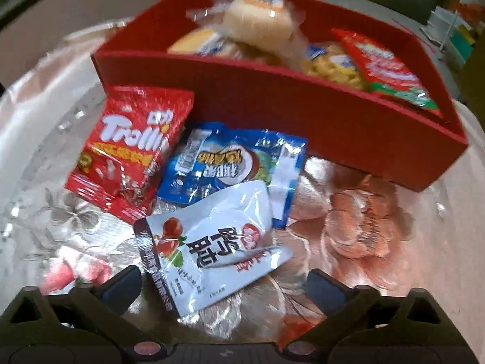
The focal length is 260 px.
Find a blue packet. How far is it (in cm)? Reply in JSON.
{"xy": [218, 158], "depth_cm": 17.2}
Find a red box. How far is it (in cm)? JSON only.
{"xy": [396, 142], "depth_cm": 14.4}
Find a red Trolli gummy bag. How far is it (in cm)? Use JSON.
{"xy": [117, 175], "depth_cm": 16.4}
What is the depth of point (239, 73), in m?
0.142
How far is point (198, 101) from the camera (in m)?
0.174
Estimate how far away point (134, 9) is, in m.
0.401
